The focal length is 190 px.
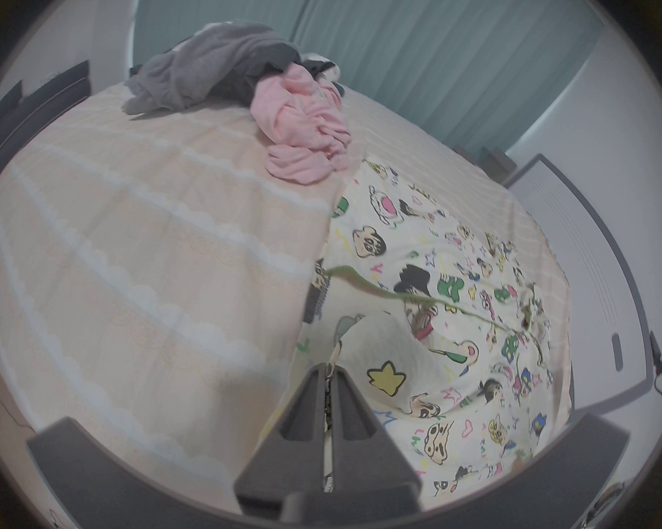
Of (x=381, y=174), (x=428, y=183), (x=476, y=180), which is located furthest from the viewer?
(x=476, y=180)

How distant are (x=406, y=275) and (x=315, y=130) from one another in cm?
21.4

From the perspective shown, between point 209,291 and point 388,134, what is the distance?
60.5 centimetres

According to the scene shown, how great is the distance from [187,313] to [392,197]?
26.4 centimetres

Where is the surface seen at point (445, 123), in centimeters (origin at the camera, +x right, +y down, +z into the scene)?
(83.3, -103.0, 104.4)

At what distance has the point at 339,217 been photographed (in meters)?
0.193

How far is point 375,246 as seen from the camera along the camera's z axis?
0.625 ft

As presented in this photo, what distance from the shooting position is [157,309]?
93 mm

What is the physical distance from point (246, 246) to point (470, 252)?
349mm

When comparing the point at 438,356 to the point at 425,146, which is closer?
the point at 438,356

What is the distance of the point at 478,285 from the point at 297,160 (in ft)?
0.984

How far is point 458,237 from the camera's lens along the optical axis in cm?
29.2

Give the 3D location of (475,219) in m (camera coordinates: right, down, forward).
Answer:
(0.377, -0.120, 0.412)

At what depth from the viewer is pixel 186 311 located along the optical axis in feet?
0.332

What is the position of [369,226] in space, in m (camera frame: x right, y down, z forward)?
(0.043, -0.042, 0.206)

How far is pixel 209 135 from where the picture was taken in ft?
0.631

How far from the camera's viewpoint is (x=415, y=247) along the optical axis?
0.671 feet

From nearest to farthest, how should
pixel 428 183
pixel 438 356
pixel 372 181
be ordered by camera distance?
1. pixel 438 356
2. pixel 372 181
3. pixel 428 183

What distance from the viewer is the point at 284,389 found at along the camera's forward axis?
10.2 centimetres

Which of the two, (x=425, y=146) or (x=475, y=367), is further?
(x=425, y=146)

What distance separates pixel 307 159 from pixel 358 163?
10.8 cm

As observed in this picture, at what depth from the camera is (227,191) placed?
161mm

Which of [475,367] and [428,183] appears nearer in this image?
[475,367]
